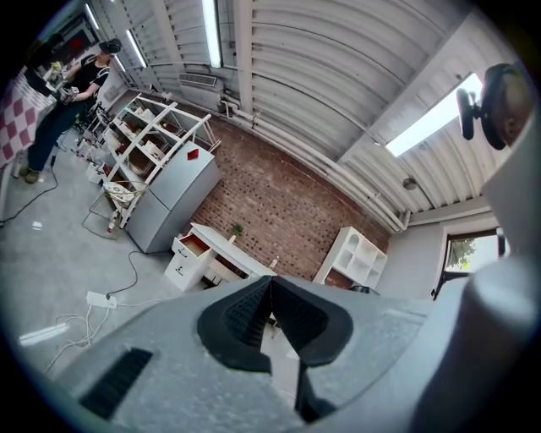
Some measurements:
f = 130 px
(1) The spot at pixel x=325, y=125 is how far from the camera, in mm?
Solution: ~1630 millimetres.
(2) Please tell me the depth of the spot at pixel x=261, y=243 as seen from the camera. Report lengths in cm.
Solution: ~189.0 centimetres.
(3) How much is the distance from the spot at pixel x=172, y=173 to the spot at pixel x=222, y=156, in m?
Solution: ~0.997 metres.
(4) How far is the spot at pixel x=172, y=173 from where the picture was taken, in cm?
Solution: ~133.3 centimetres.
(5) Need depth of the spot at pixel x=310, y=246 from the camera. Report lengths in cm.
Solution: ~194.7 centimetres.
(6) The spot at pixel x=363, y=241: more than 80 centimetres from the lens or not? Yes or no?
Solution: Yes.
